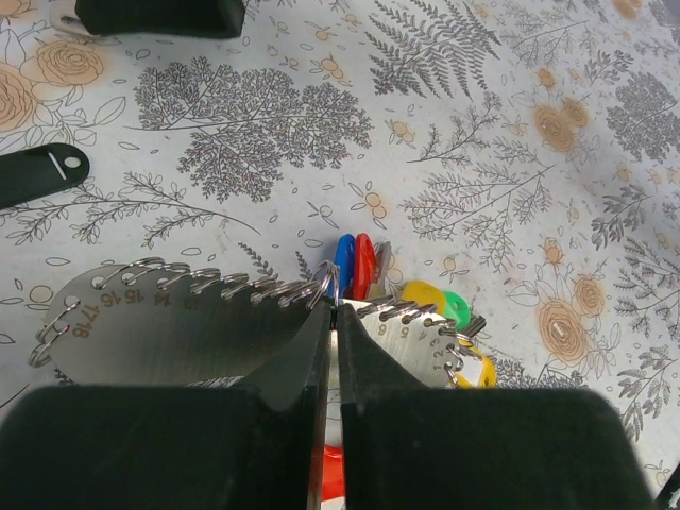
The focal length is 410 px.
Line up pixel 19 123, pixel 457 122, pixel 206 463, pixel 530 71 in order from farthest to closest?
pixel 530 71, pixel 457 122, pixel 19 123, pixel 206 463

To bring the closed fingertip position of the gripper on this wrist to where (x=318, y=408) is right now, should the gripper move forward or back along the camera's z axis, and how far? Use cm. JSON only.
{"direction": "back", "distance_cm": 7.4}

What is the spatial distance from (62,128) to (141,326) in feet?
0.34

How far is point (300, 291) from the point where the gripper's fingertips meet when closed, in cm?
1.5

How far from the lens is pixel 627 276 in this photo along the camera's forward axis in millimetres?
302

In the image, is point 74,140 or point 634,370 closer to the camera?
point 74,140

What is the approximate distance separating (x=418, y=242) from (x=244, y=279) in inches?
4.55

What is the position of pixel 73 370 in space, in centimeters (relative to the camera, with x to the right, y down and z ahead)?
(-9.8, 4.0, 14.9)

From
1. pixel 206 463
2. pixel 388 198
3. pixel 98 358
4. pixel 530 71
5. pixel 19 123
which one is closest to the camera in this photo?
pixel 206 463

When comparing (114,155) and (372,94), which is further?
(372,94)

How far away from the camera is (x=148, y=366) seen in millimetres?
154

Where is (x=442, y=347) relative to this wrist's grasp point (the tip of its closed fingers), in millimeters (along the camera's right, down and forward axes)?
(45, 18, 22)

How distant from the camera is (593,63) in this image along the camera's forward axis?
1.310ft

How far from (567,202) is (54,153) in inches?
12.57

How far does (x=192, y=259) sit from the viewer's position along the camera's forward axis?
0.607ft

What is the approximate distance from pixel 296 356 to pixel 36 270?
0.13 meters

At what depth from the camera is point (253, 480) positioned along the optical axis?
0.125 feet

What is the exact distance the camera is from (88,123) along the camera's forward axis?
0.19 meters

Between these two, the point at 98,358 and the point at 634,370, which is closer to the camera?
the point at 98,358

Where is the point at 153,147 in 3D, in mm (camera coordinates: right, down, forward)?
(-90, -54, 196)

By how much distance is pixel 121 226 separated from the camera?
178 mm

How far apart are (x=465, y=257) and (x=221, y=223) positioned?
14.2 centimetres

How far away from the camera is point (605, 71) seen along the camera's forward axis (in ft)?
1.32

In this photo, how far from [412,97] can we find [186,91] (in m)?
0.15

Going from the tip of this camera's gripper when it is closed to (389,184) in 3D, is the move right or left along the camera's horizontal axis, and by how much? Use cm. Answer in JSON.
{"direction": "right", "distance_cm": 3.1}

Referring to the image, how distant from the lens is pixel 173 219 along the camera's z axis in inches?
7.40

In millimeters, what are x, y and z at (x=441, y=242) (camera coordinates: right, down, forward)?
(58, -10, 245)
